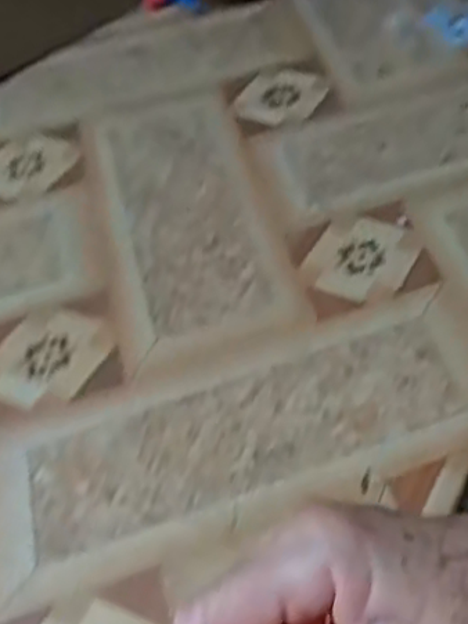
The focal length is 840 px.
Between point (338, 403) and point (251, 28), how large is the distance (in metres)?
0.39

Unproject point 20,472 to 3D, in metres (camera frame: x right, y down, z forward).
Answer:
(-0.097, 0.074, 0.390)

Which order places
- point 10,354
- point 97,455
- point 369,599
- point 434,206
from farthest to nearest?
point 434,206 > point 10,354 > point 97,455 > point 369,599

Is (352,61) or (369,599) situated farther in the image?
(352,61)

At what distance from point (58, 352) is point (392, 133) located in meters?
0.27

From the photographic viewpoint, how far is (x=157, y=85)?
0.65 meters

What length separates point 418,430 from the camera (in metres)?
0.37

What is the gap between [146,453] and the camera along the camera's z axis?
1.274ft

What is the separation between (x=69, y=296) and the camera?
1.563ft

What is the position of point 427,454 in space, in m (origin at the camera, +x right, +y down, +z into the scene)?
(0.086, 0.063, 0.361)

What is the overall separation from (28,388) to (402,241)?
0.22m

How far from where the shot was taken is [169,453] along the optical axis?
38.6 centimetres

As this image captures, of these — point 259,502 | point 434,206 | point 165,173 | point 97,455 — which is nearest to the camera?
point 259,502

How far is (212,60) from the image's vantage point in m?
0.66

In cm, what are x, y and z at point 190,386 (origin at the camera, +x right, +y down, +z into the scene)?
(-2.1, 3.8, 41.6)

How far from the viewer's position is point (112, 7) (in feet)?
2.33

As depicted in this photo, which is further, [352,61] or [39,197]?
[352,61]

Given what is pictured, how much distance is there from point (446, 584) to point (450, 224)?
29.5 cm

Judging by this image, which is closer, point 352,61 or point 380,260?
point 380,260

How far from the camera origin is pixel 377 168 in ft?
1.77

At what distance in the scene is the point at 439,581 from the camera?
228 mm

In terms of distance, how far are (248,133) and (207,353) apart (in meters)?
0.21

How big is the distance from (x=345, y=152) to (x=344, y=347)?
0.18m
